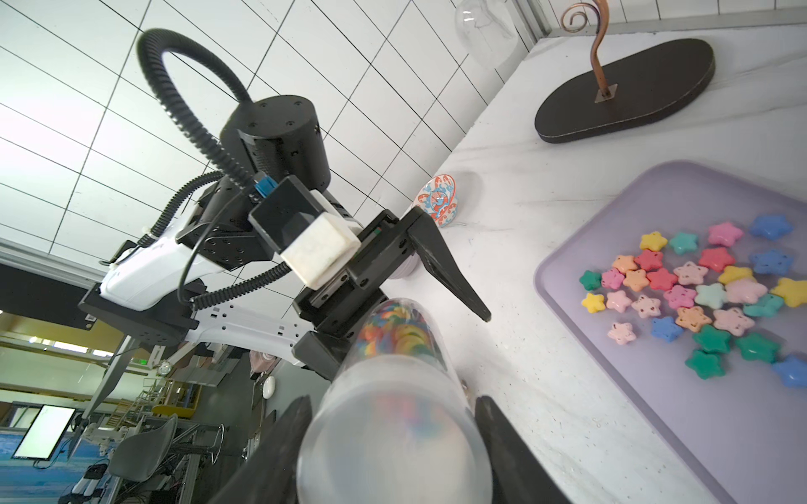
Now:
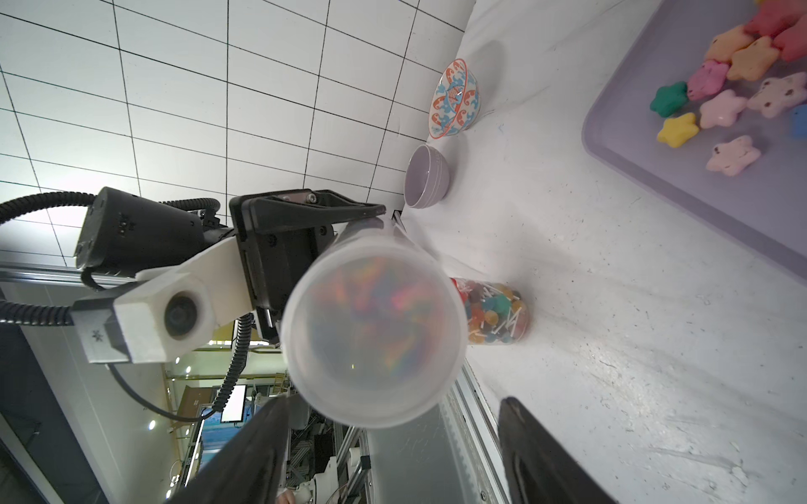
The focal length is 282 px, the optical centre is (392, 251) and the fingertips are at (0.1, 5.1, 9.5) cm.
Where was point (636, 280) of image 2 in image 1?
[555, 397]
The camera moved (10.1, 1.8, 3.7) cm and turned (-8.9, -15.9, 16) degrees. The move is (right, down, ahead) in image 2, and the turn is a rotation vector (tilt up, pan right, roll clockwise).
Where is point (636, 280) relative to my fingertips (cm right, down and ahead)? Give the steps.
Match in image 1: (555, 397)
Lens distortion: small
Corrected for the turn = (555, 397) rotated by (8.9, 15.9, -16) degrees = (705, 304)
Shift in x = 705 - 636 = 69 px
Pixels from centre = 705 - 392 = 313 px
Depth = (focal length × move right - pixels from centre × move ahead) / shift = (282 × 10.1 - 313 × 3.7) / 69 = (2848.2 - 1158.1) / 69 = 1690.1 / 69 = 24.5 cm
Right of the camera ≈ 21.3 cm
Down from the camera ≈ 2.3 cm
From the fingertips = (right, down, depth) - fingertips = (21.3, 2.3, 24.5) - (0.1, 5.1, 9.5) = (21.2, -2.8, 15.0) cm
Between the fingers? no
